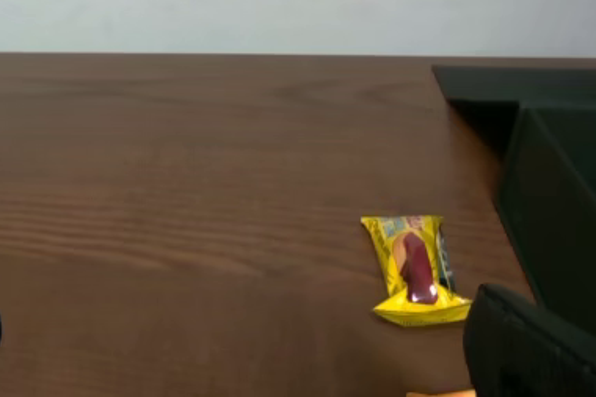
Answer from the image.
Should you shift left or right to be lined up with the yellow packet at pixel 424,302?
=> Looks like right.
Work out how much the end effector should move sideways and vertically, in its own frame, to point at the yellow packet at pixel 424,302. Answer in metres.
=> It's 0.105 metres right and 0.131 metres down in the gripper's frame.
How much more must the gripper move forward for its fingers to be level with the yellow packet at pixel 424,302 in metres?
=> 0.132 metres from the fingertips.
